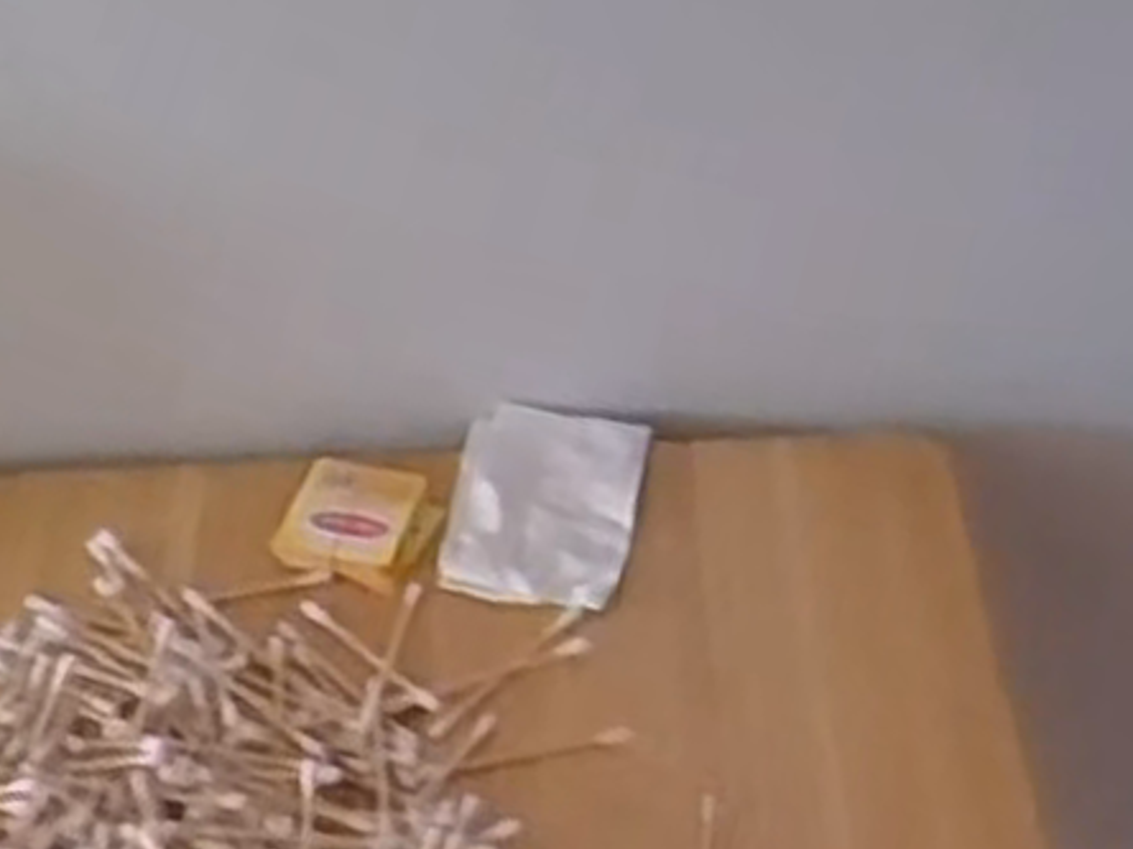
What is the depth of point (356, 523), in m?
0.66
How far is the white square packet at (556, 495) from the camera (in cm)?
65.7
